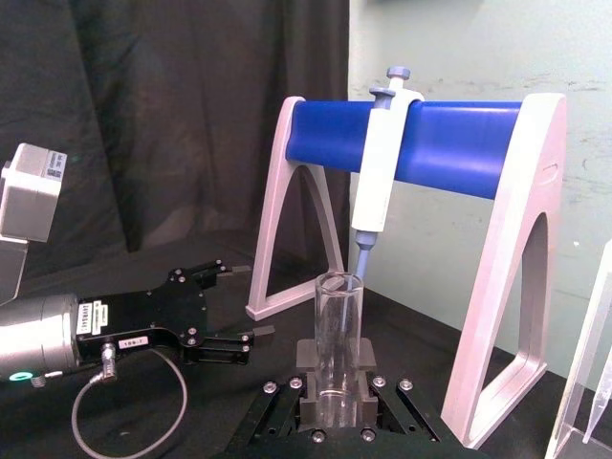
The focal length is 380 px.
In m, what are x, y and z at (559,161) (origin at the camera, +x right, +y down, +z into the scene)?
(0.180, -0.049, 0.263)

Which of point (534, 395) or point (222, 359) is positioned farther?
point (534, 395)

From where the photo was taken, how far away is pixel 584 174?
57.0 cm

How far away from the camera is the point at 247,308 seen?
504 mm

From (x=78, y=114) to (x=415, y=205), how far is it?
655 millimetres

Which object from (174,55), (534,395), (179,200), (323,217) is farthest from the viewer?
(179,200)

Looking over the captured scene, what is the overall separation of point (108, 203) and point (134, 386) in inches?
15.64

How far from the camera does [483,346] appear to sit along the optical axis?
0.266m

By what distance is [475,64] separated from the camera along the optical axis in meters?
0.648

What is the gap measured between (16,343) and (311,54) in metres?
0.700

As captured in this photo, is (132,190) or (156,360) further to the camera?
(132,190)

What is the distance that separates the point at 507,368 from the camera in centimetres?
37.1

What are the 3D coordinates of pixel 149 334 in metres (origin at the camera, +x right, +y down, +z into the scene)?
(-0.122, 0.082, 0.295)

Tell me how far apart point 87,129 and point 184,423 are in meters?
0.503

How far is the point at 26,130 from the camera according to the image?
1.833 ft

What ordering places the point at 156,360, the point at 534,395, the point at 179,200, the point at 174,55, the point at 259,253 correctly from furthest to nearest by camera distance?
the point at 179,200, the point at 174,55, the point at 259,253, the point at 156,360, the point at 534,395

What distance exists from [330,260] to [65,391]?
36.2cm

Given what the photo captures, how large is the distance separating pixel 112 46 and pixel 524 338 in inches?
27.98

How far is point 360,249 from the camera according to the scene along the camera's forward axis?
33.8cm

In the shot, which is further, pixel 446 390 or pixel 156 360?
pixel 156 360

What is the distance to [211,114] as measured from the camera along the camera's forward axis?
0.743m

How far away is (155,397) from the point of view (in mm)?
370

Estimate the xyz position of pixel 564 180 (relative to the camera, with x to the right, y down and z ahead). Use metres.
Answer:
(0.411, -0.079, 0.592)
